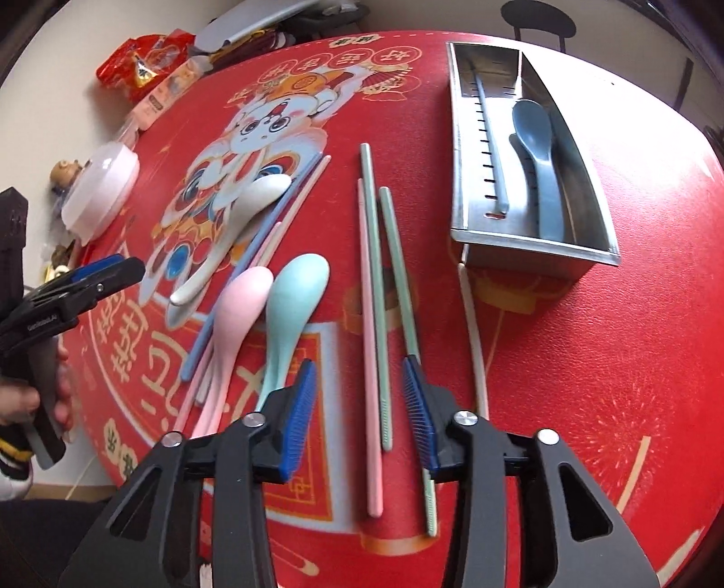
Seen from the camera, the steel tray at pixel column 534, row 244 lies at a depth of 0.111 m.
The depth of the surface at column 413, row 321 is 0.154 m.
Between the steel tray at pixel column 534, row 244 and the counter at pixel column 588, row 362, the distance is 0.081 m.
